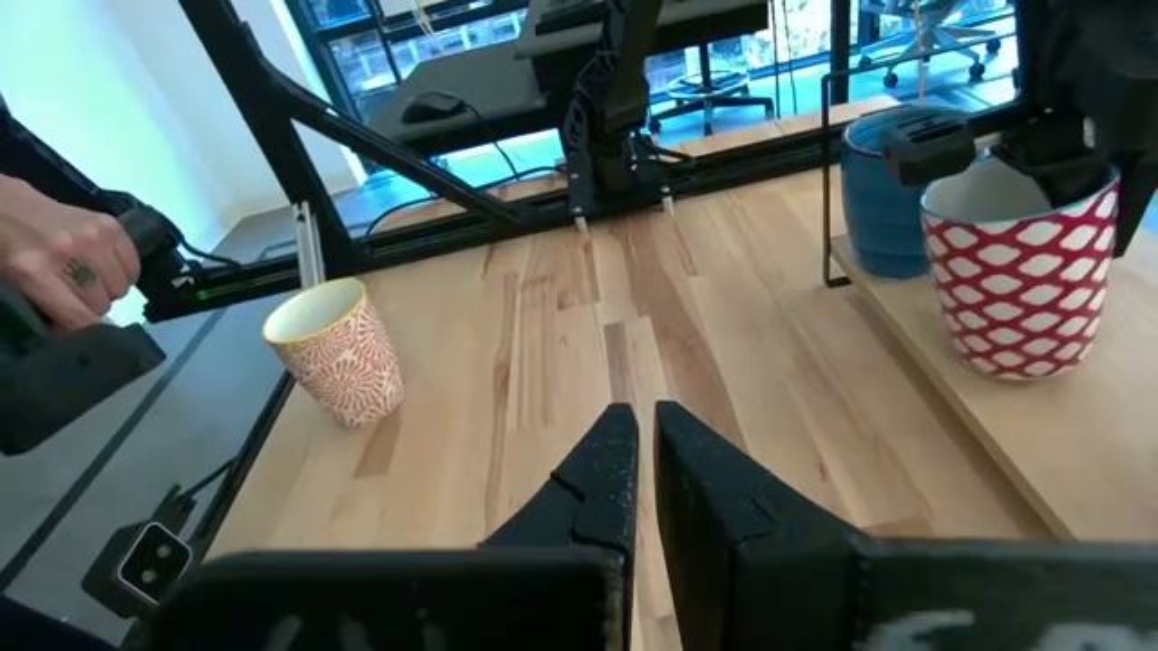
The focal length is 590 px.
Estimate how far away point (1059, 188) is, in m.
0.291
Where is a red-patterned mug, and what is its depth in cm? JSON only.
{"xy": [1019, 252], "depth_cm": 28.9}
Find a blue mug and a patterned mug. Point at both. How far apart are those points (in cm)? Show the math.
Blue mug: pixel (882, 205), depth ≈ 39.5 cm
Patterned mug: pixel (348, 382), depth ≈ 47.7 cm
Offset across the image ≈ 41.4 cm
Depth offset = 47.7 − 39.5 = 8.2 cm
Straight-line distance = √(offset across the image² + depth offset²) = √(41.4² + 8.2²) = 42.2 cm
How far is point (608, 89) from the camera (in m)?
0.600
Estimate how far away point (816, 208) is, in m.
0.632
